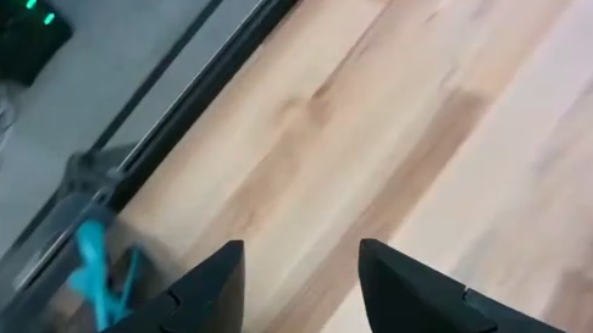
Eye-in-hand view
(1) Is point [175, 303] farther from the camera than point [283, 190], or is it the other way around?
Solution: point [283, 190]
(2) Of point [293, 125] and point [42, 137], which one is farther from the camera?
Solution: point [42, 137]
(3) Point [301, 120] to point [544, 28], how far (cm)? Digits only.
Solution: 19.7
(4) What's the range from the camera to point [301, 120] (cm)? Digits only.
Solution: 35.8
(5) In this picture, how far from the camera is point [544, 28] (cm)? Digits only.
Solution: 31.9
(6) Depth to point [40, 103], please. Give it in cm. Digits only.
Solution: 213.9
